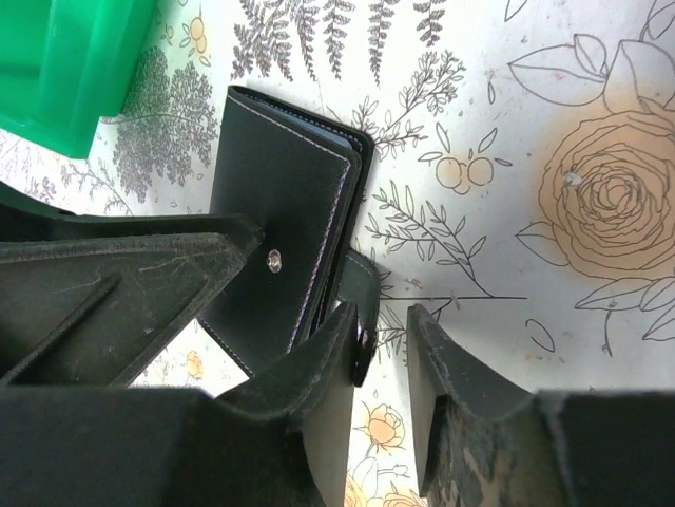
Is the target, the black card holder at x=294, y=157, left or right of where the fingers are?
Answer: left
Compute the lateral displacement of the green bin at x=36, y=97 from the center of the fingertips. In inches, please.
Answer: left 7.2
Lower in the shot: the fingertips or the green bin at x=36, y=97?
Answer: the fingertips
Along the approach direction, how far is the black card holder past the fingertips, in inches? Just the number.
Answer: 2.0
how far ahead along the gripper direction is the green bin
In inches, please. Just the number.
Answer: 5.4
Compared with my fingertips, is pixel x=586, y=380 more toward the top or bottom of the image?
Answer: bottom
